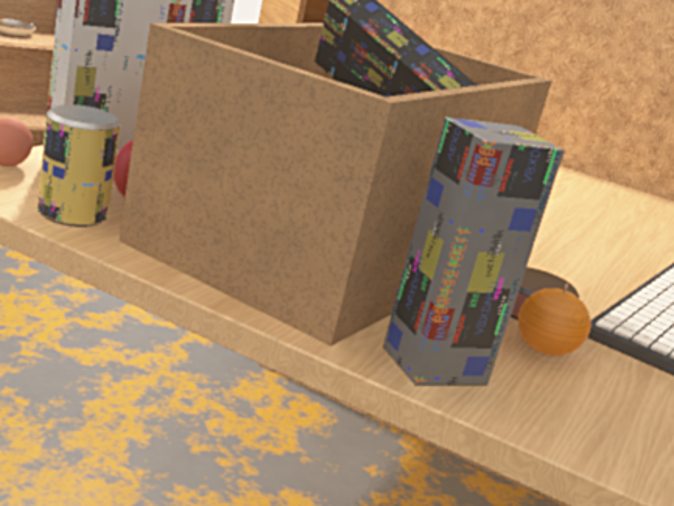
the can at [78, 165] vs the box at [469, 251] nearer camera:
the box
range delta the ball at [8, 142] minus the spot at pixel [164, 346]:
-103.8cm
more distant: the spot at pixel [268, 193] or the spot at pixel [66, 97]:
the spot at pixel [66, 97]
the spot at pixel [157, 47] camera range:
85.3cm
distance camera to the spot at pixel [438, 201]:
76.6cm
